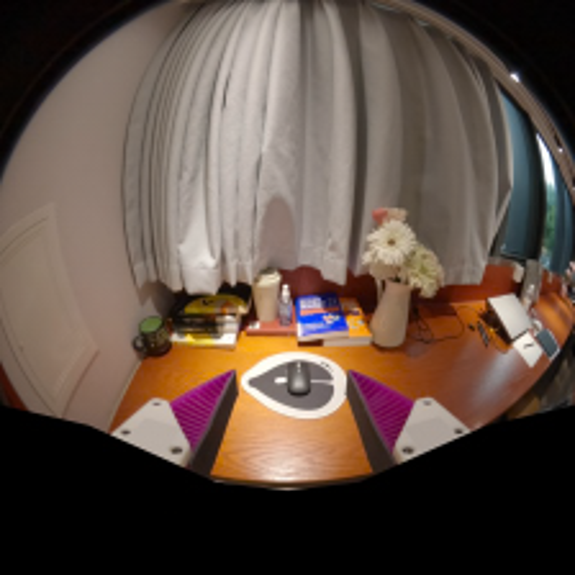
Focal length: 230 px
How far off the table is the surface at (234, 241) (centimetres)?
30.5

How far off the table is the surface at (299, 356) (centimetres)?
0.0

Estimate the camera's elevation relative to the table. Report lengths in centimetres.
46.6

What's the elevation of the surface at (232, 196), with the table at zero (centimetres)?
41.7

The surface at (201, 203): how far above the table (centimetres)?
40.8

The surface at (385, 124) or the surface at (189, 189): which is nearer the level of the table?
surface at (189, 189)

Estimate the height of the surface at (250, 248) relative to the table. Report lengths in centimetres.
28.4

